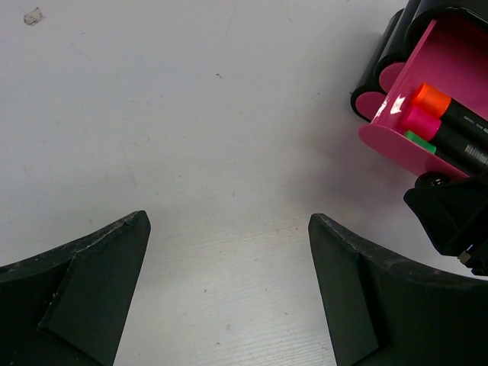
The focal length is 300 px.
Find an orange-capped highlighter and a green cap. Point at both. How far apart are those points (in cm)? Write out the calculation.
Orange-capped highlighter: at (428, 98), depth: about 30.2 cm
Green cap: at (415, 140), depth: about 29.7 cm
Gap across the image: about 4.6 cm
Depth gap = 30.2 - 29.7 = 0.5 cm
Total distance = sqrt(gap across the image^2 + depth gap^2) = sqrt(4.6^2 + 0.5^2) = 4.6 cm
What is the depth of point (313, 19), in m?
0.50
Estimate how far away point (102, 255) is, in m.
0.10
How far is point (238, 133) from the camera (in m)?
0.40
